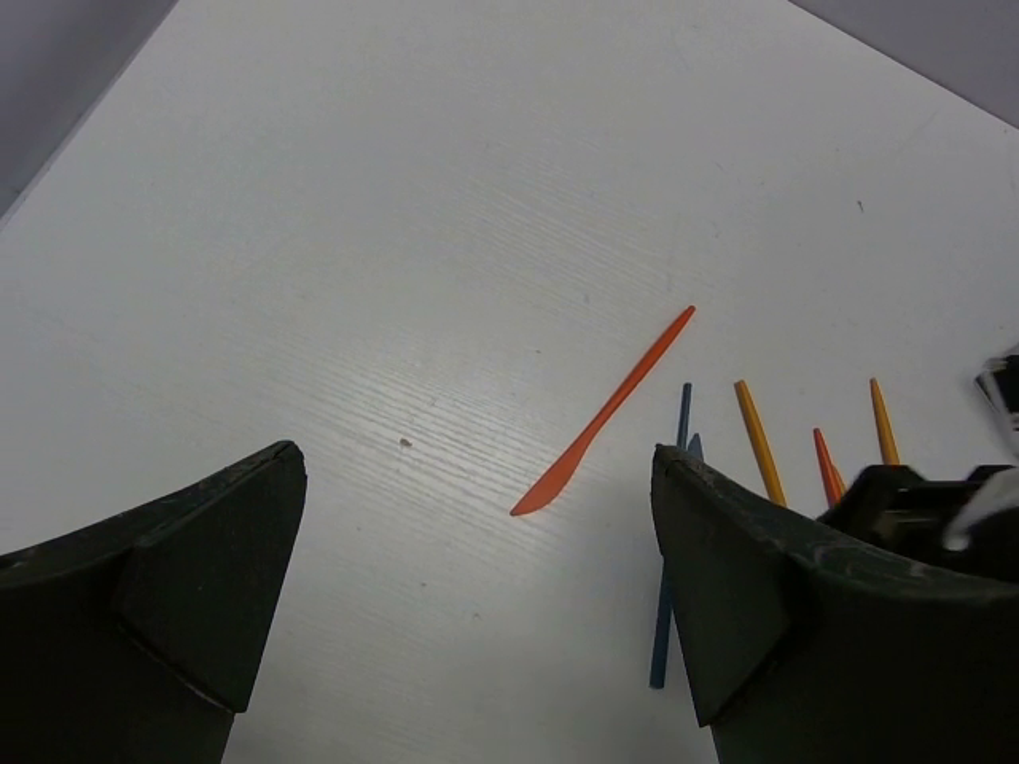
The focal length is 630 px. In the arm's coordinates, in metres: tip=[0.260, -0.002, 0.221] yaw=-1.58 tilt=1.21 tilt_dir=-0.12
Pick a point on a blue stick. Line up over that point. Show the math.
Blue stick: pixel (663, 643)
Going straight down, the gripper lands at: (387, 531)
Gap right in the image ≈ 0.162 m
Gap up in the image ≈ -0.062 m
Image right, in the arm's axes = (cos(yaw), sin(yaw)) = (cos(-1.58), sin(-1.58)) = (-0.009, -1.000)
Image up, in the arm's axes = (-sin(yaw), cos(yaw)) = (1.000, -0.009)
Move = gap right × image right + gap up × image up = 0.162 × (-0.009, -1.000) + (-0.062) × (1.000, -0.009) = (-0.063, -0.161) m
Target = tip + move = (0.260, -0.002) + (-0.063, -0.161) = (0.197, -0.163) m
Distance to move = √((-0.063)² + (-0.161)²) = 0.173 m
Lined up already (within 0.02 m)? 0.173 ≥ 0.02, so no
